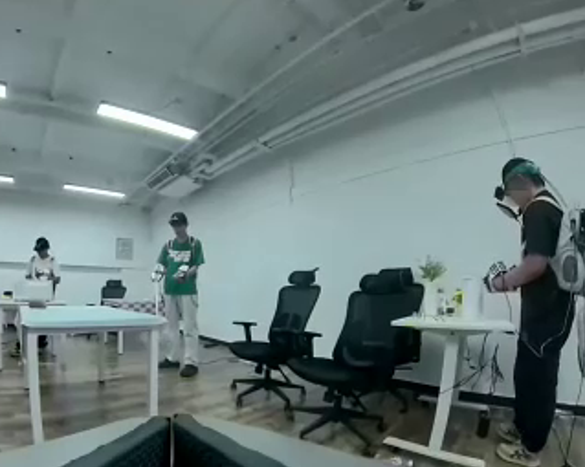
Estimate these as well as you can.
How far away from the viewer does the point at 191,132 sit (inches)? 124.1 inches
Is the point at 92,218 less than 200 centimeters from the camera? Nope
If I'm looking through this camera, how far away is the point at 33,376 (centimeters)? 79.6 centimeters
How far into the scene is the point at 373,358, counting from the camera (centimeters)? 177.6 centimeters
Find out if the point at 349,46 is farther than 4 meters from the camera Nope
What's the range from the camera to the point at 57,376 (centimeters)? 175.2 centimeters
